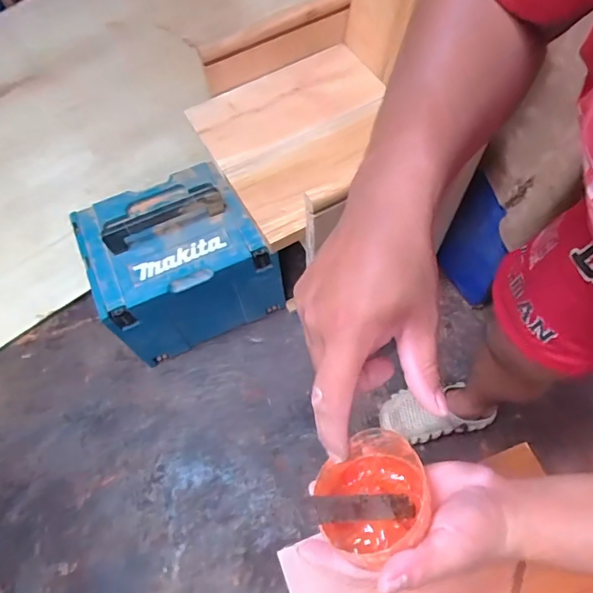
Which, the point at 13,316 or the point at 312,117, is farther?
the point at 13,316

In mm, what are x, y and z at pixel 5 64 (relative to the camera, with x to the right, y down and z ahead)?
(-686, -547, 1074)

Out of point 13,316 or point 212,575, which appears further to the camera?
point 13,316

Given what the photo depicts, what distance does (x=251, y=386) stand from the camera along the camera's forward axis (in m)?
1.20

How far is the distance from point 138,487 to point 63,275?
23.76 inches

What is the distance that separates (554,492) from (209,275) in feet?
2.54

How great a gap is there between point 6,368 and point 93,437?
31.3 cm

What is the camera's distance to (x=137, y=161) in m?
1.22

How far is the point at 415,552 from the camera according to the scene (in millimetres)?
287

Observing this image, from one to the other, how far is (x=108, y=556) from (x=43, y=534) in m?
0.18

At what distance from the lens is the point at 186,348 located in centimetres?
122.5

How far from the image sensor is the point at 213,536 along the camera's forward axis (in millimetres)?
1032

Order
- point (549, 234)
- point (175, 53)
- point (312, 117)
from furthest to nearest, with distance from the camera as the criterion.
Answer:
point (175, 53) > point (312, 117) > point (549, 234)

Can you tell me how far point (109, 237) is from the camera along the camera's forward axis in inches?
37.92

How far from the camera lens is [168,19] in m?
1.11

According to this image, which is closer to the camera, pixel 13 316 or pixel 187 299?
pixel 187 299

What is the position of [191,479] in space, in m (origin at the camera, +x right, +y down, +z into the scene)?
(-0.250, 0.435, 1.085)

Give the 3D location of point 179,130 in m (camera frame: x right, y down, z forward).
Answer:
(-0.309, -0.441, 1.208)

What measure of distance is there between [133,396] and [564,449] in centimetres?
107.0

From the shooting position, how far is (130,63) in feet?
3.85

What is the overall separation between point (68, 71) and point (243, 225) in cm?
62.8

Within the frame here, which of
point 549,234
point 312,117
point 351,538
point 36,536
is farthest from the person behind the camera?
point 36,536

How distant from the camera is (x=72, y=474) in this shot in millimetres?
1117
